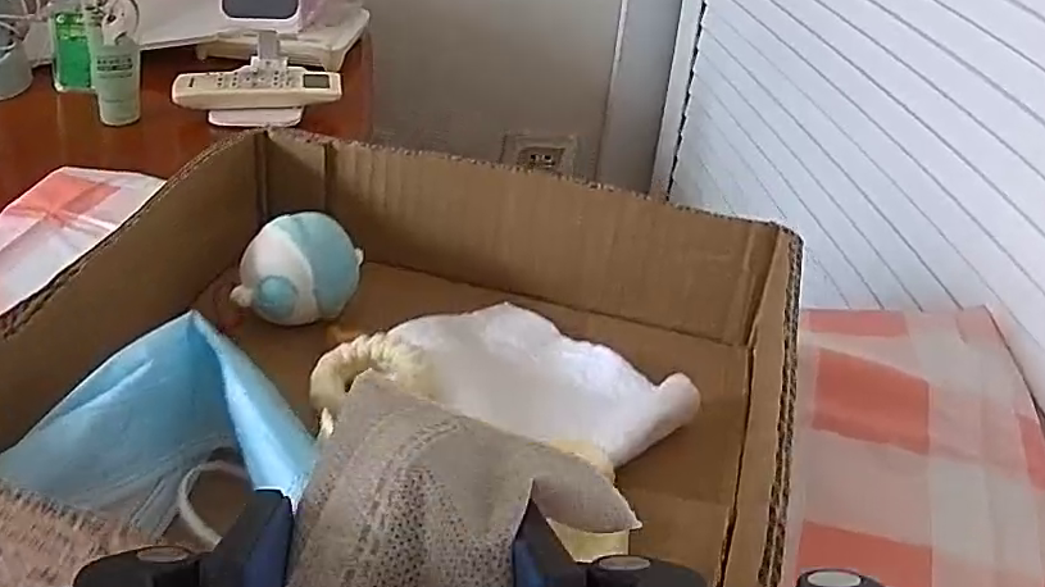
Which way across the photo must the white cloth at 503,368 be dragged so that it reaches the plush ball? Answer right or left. left
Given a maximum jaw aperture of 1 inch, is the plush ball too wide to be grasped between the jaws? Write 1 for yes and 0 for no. 1
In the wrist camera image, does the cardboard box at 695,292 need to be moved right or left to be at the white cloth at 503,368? left
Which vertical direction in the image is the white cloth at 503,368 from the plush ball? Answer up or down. down
